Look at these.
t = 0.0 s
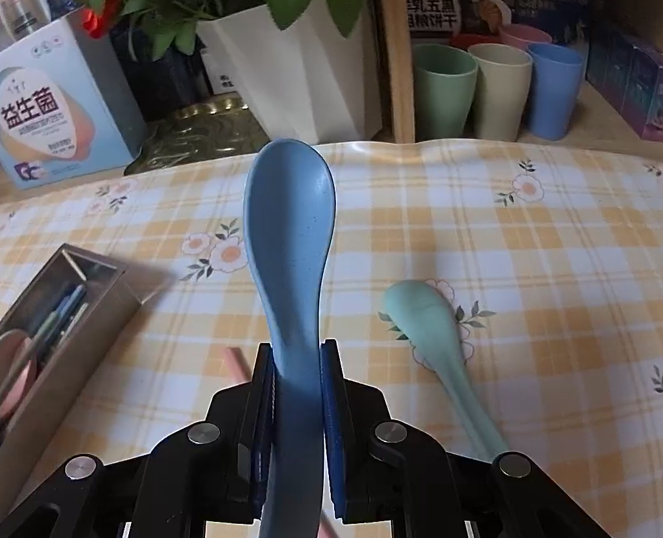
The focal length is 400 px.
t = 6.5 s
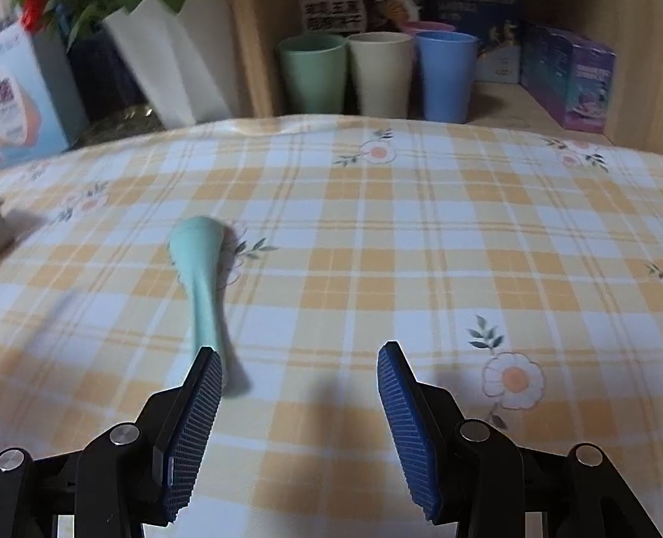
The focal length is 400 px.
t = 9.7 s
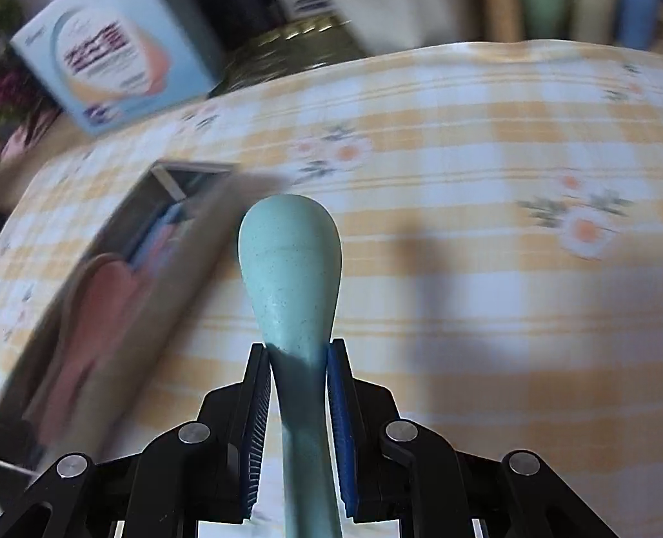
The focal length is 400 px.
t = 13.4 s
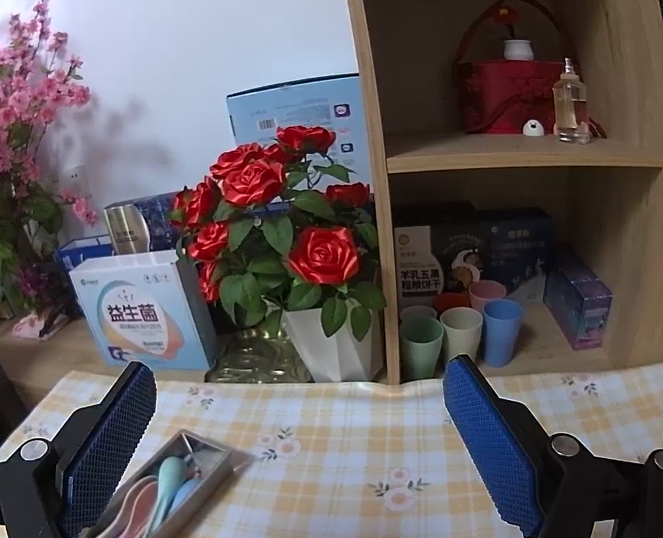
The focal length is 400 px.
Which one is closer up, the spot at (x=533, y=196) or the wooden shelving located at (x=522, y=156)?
The wooden shelving located at (x=522, y=156)
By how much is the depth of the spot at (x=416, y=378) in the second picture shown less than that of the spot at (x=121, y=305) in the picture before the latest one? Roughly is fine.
3 inches
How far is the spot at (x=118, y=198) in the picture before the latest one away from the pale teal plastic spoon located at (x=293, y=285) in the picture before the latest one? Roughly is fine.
12 inches
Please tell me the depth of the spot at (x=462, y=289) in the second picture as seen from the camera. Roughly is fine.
8 inches
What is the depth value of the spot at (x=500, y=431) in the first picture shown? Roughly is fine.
8 inches
